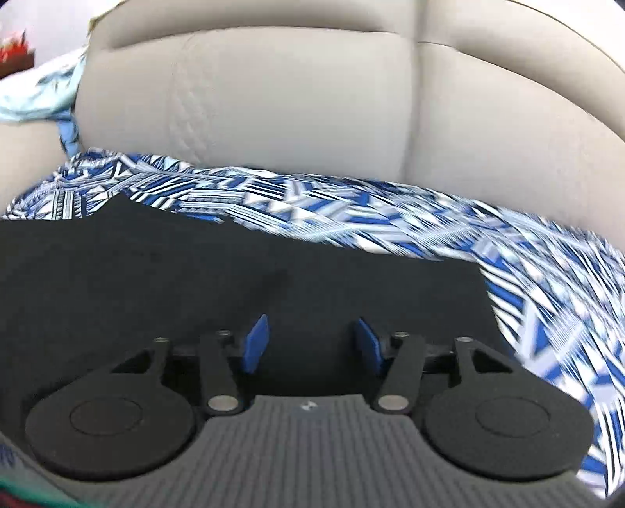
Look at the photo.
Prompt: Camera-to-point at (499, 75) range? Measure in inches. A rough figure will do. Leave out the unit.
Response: 13

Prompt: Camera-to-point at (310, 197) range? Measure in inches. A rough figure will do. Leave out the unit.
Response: 13

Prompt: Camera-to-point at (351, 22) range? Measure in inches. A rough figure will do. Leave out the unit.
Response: 13

